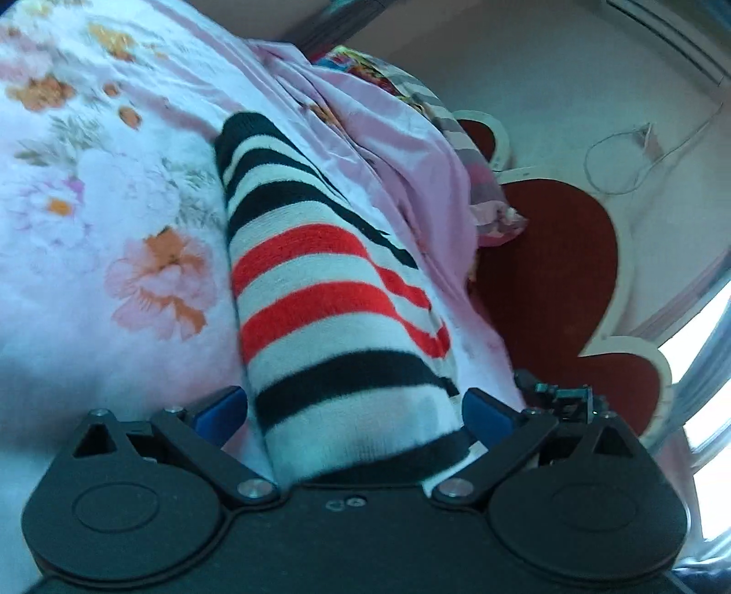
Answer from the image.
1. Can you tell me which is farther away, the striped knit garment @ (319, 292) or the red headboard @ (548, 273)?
the red headboard
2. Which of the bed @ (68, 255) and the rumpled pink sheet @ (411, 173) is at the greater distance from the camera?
My answer is the rumpled pink sheet.
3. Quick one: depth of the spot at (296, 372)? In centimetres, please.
Its depth is about 13.7 centimetres.
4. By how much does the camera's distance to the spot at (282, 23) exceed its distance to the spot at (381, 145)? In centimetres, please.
I'd say 50.5 centimetres.
